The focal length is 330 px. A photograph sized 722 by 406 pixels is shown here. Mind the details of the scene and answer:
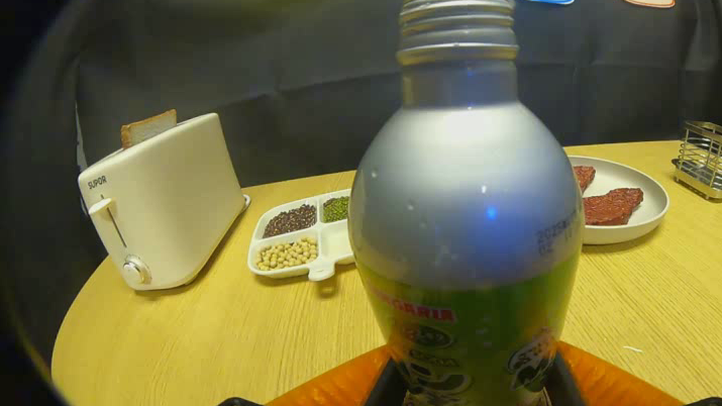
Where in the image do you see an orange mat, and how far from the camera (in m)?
[327,392], 0.102 m

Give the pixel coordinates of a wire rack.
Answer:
(711, 160)

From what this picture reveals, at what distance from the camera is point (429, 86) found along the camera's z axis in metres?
0.072

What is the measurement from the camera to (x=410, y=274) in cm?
6.9

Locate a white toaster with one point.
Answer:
(160, 201)

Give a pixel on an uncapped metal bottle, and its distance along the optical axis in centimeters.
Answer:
[466,214], 6.2 centimeters

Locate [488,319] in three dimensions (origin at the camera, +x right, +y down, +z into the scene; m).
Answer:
(0.028, 0.032, 0.069)

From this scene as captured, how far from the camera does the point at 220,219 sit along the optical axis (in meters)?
0.370

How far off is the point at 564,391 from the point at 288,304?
0.676 feet

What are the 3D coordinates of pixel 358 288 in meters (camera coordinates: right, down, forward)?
(-0.004, 0.074, 0.248)

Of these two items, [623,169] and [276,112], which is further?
[276,112]

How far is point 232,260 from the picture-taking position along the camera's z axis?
32.7 cm

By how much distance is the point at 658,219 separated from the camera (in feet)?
0.648

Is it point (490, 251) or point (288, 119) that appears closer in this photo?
point (490, 251)

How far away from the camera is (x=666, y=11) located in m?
0.393

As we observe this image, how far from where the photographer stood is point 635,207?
0.246m

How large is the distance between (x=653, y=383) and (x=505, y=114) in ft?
0.583

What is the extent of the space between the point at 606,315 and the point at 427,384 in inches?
5.74

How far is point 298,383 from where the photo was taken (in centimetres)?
16.4

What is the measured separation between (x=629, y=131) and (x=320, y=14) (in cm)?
71.9

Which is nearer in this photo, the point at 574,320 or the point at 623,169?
the point at 574,320
